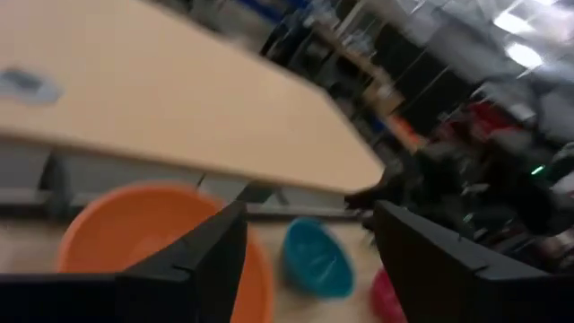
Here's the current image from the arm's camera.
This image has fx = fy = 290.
[INFO] the orange bowl @ (132,222) vs the blue bowl @ (317,268) farther: the blue bowl
[INFO] the blue bowl @ (317,268) width estimate: 139 mm
[INFO] distance between the orange bowl @ (132,222) and the blue bowl @ (317,268): 337 mm
